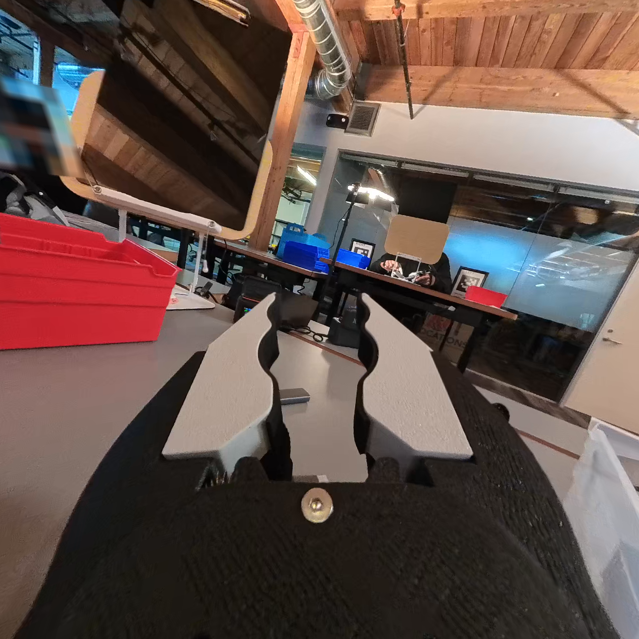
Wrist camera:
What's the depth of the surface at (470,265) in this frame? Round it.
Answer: 349 centimeters
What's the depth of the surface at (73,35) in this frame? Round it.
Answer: 426 centimeters
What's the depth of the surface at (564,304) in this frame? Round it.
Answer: 314 centimeters
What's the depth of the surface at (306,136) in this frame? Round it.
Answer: 404 centimeters
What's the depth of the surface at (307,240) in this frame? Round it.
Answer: 225 centimeters
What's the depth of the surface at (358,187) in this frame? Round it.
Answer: 165 centimeters
